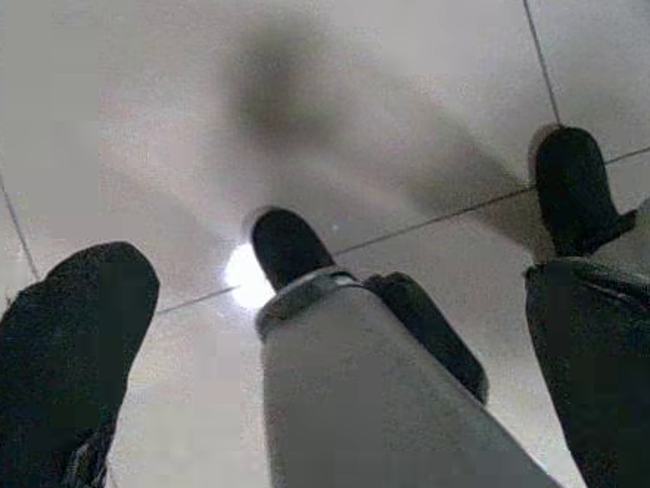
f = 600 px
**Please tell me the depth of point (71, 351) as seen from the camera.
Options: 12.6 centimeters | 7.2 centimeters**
7.2 centimeters

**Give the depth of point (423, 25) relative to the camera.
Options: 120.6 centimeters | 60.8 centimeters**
60.8 centimeters

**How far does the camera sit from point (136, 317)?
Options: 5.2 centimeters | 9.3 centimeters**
9.3 centimeters

